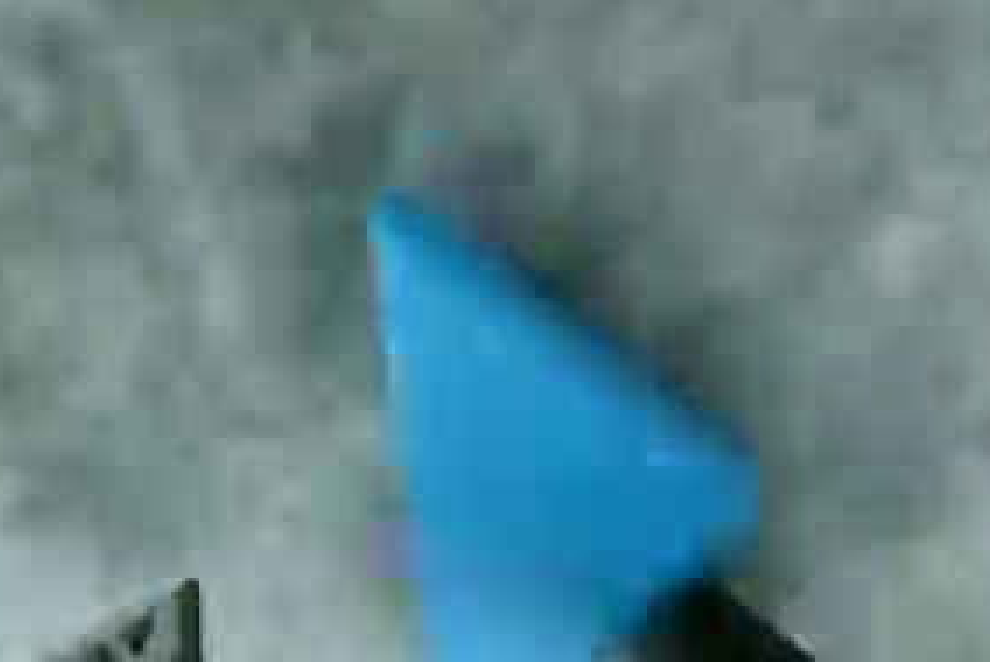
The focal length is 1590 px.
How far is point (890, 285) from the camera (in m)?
0.101
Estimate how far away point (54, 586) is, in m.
0.123
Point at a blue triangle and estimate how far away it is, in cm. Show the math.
Location: (540, 481)
Edges: (402, 492), (745, 446)
Size in pixels = sqrt((745 - 402)^2 + (492 - 446)^2) = 346 px
Actual size: about 2.3 cm
Depth = focal length * actual size / size in pixels = 1590 * 2.3 / 346 = 10.6 cm
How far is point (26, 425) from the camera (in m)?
0.118
